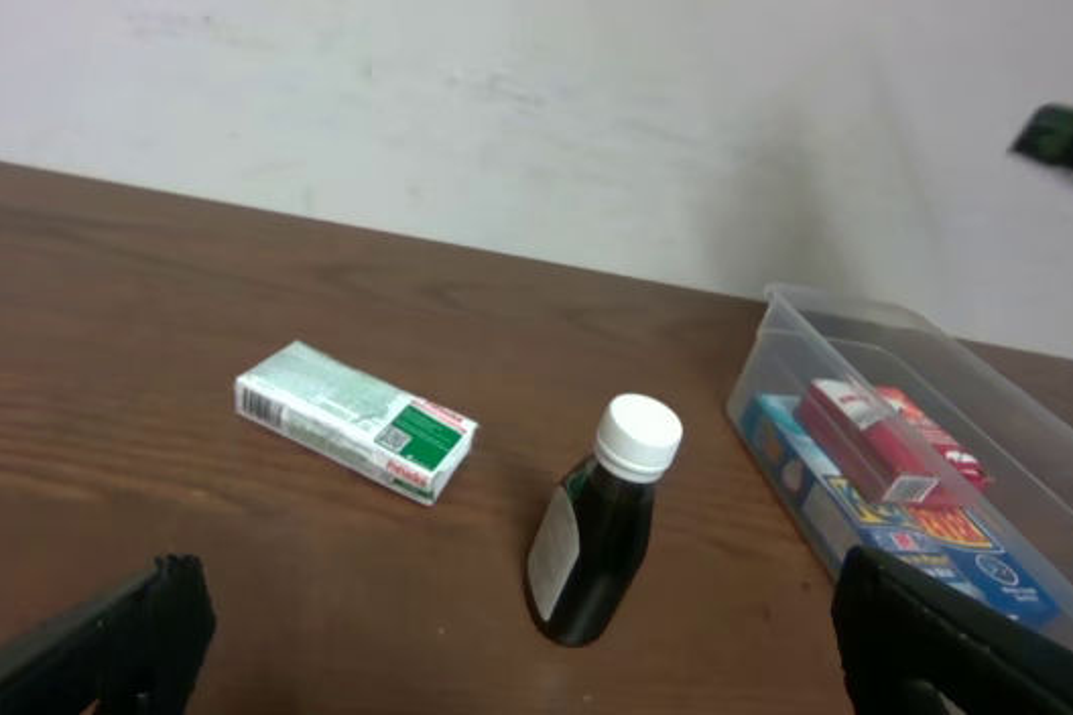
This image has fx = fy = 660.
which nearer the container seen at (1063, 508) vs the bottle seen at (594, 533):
the bottle
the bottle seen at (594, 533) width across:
4 cm
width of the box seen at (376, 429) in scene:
5 cm
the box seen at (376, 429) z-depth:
33 cm
